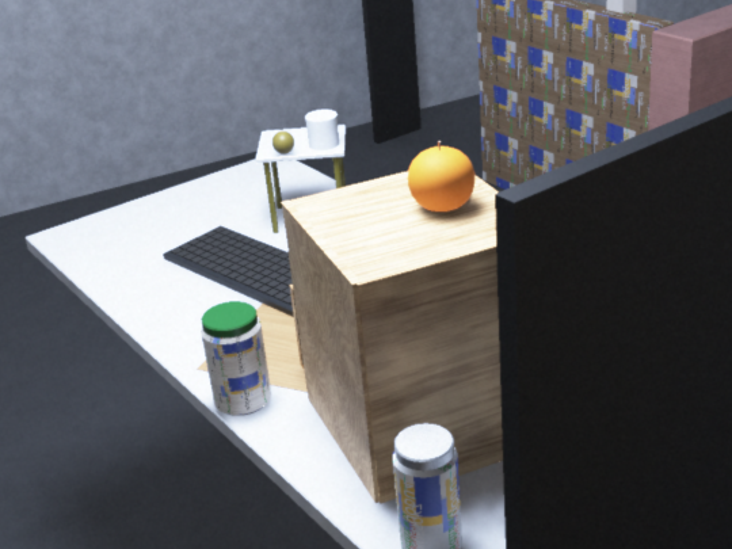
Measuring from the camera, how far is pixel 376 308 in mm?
1122

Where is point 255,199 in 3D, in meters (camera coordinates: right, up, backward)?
(-0.211, 0.142, -2.023)

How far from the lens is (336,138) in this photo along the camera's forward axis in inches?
71.71

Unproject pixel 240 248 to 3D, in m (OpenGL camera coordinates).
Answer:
(-0.214, 0.044, -1.809)

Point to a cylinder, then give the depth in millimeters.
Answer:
(323, 130), 1799 millimeters

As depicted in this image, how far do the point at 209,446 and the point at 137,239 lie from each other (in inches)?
42.46

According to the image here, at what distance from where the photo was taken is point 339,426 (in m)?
1.311

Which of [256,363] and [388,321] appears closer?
[388,321]

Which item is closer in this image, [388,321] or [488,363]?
[388,321]

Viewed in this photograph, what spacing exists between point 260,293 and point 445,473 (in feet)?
2.151

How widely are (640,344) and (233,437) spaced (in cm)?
67.8

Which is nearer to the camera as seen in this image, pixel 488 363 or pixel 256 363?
pixel 488 363

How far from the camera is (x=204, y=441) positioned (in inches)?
113.44

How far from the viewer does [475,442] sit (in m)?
1.261

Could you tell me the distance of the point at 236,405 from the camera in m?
1.406

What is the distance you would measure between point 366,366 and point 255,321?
27.2 cm

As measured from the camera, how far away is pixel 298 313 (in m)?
1.359

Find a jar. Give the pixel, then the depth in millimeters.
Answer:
(427,494), 1098 millimeters

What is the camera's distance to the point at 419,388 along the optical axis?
1.192m
